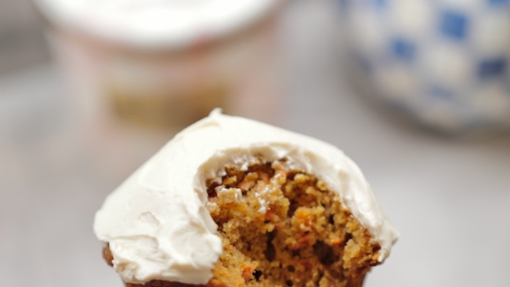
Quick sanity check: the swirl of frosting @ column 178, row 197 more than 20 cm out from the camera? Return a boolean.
True

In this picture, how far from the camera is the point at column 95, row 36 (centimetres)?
45.4 cm

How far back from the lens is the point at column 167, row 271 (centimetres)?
29.9 cm

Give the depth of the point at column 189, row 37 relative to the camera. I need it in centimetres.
45.0 cm

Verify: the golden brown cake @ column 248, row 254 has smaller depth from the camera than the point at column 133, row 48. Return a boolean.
True

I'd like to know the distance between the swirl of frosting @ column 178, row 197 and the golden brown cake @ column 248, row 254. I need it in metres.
0.026 m

